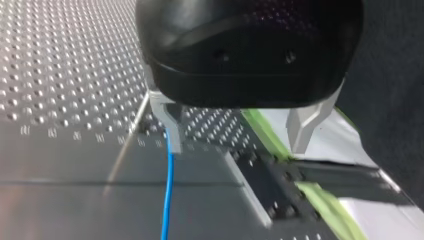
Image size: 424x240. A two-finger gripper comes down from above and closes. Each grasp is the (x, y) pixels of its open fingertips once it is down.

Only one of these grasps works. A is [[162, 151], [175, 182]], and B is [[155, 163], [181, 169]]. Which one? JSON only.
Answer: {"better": "B", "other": "slips"}

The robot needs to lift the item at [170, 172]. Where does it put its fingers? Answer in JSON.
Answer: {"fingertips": [[150, 162], [188, 176]]}

